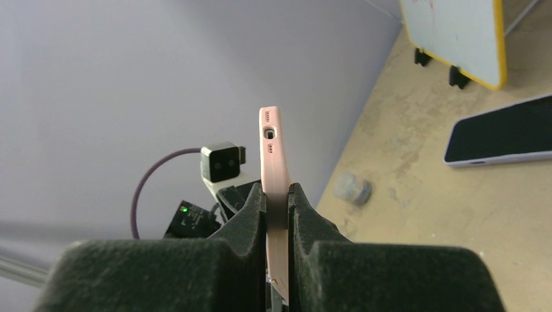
Query: Seen from the camera, which is farther off, the point at (313, 94) or the point at (215, 145)?
A. the point at (313, 94)
B. the point at (215, 145)
Result: A.
Query: Along the viewing direction, how far away is the point at (246, 19)?
A. 49.8 cm
B. 34.4 cm
C. 23.7 cm
D. 72.3 cm
Result: D.
Query: How far is the point at (240, 92) from where the picture was taken?
A. 15.6 cm
B. 33.9 cm
C. 73.8 cm
D. 160.5 cm
Result: C.
Query: Estimate depth: the point at (349, 69).
A. 117.5 cm
B. 78.2 cm
C. 176.6 cm
Result: B.
Query: depth of the point at (64, 90)
A. 532.6 cm
B. 266.3 cm
C. 133.2 cm
D. 66.6 cm
Result: D.
